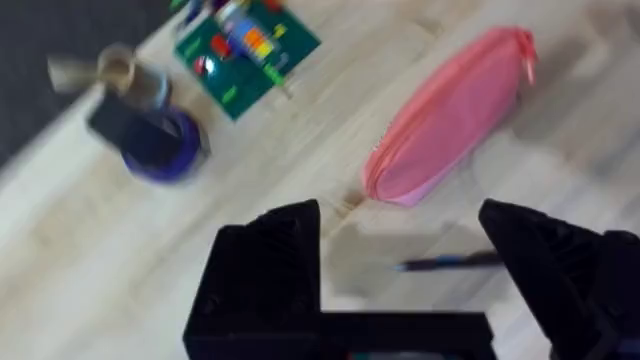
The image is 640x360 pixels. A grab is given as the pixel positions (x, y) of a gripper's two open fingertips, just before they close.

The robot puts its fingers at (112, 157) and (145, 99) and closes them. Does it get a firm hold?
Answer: Yes

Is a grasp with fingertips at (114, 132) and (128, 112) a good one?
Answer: No

